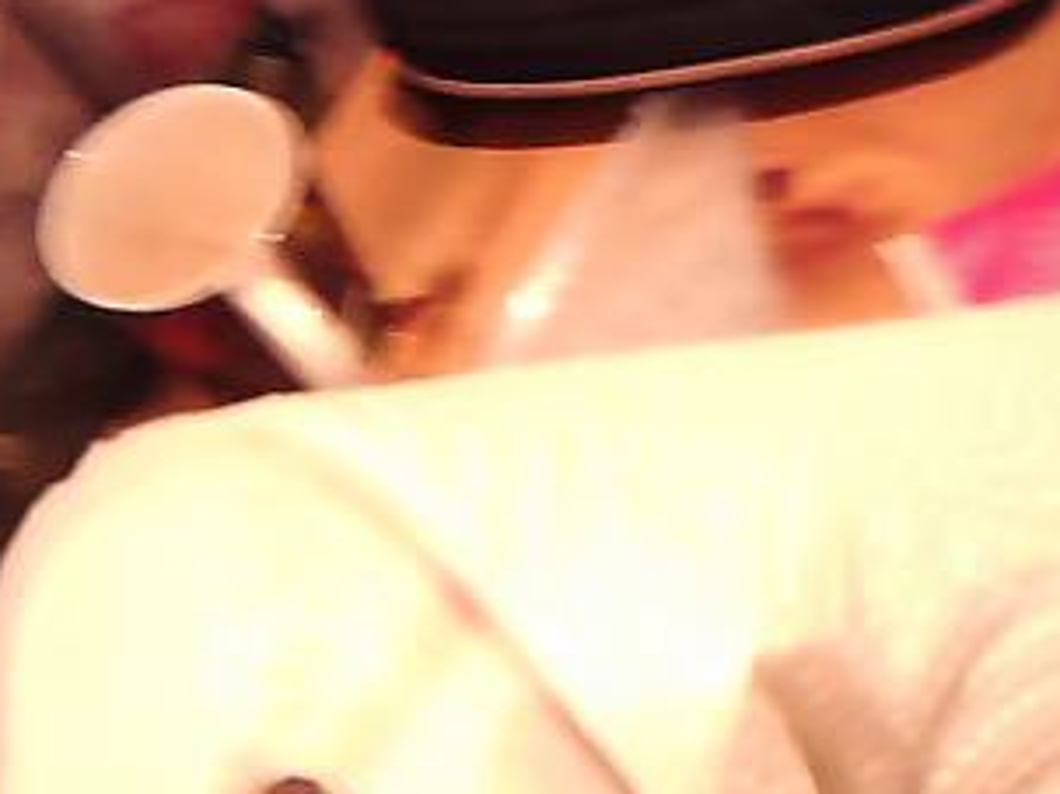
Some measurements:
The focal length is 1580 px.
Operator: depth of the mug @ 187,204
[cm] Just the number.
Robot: 47.8
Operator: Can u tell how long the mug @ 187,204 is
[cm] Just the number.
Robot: 9.4
